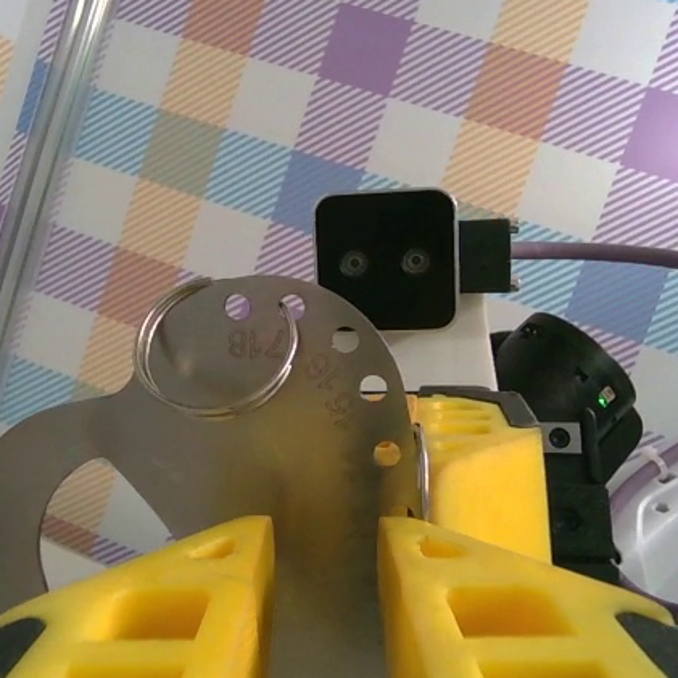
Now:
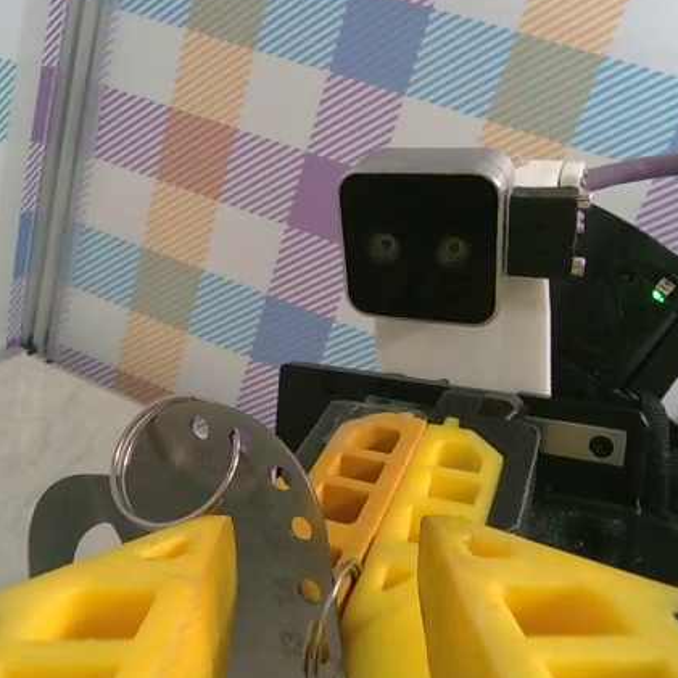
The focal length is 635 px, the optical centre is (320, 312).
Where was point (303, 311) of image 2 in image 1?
hidden
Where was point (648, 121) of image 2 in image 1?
[552, 273]
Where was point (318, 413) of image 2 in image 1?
hidden
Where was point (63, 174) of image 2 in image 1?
[1, 306]
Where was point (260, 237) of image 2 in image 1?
hidden
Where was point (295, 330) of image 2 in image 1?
hidden
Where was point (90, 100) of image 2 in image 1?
[38, 237]
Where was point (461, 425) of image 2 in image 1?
moved
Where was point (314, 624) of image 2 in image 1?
moved
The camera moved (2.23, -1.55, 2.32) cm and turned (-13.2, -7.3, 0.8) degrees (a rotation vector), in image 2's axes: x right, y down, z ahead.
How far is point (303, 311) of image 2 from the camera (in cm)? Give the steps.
Same point in image 1: hidden, so can't triangulate
Depth by eye: about 76.5 cm
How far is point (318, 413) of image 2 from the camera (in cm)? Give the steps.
Same point in image 1: hidden, so can't triangulate
Depth by eye: about 18.5 cm
